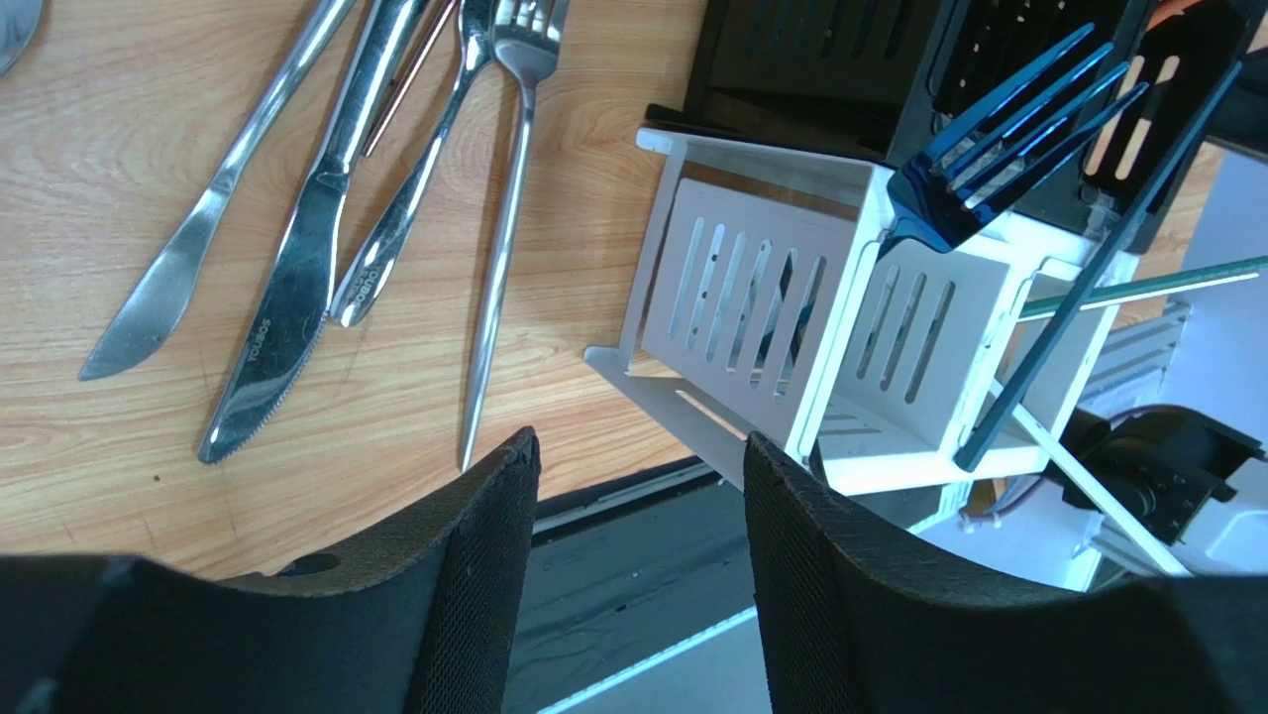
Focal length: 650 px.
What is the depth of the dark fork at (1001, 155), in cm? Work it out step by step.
Real size: about 2.7 cm
Opposite edges: (965, 110), (1029, 189)
Apparent size = sqrt((1029 - 965)^2 + (189 - 110)^2) = 102 px
Distance from the camera = focal length * real size / apparent size = 650 * 2.7 / 102 = 17.2 cm
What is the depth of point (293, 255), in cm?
22.3
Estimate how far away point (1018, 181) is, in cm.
17.2
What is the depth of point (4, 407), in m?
0.200
